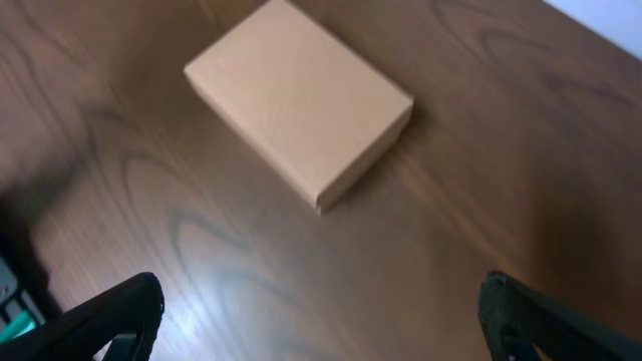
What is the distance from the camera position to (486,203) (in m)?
0.382

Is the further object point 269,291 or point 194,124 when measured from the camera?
point 194,124

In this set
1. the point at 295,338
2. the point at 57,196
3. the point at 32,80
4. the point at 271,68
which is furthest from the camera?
the point at 32,80

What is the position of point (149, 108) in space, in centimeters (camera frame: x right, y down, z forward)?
(-22.9, -9.6, 44.0)

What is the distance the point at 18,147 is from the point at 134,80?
0.577 ft

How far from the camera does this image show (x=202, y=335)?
35.5 centimetres

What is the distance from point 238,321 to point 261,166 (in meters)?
0.180

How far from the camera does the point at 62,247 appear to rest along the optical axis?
39.1 cm

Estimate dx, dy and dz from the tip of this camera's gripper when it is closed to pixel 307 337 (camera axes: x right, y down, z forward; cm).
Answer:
(-1.1, 13.6, 25.4)

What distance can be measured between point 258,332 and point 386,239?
0.576 feet

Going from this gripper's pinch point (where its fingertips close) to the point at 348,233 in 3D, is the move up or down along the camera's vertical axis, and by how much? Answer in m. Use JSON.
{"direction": "down", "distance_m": 0.028}

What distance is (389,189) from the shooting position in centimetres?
39.3

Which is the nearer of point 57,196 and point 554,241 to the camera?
point 554,241

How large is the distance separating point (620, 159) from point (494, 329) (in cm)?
44.1

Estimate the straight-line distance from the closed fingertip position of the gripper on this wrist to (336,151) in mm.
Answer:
212

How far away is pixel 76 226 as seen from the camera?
0.398 meters

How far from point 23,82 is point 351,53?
1.563ft

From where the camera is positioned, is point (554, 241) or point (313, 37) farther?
point (554, 241)

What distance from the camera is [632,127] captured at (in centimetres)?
39.9

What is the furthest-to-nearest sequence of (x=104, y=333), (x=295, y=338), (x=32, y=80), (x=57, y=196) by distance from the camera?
(x=32, y=80)
(x=57, y=196)
(x=295, y=338)
(x=104, y=333)

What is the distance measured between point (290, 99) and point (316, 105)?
0.026 m

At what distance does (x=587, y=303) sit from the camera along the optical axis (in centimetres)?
34.5

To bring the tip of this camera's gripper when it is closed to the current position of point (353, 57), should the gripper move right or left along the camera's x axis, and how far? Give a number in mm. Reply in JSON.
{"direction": "right", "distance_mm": 36}

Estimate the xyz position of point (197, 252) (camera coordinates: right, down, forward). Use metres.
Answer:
(-0.142, 0.086, 0.381)

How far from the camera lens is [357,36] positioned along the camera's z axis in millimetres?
457

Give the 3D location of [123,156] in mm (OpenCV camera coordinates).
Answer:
(-253, -29, 422)

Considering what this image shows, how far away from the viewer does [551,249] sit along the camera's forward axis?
0.363m
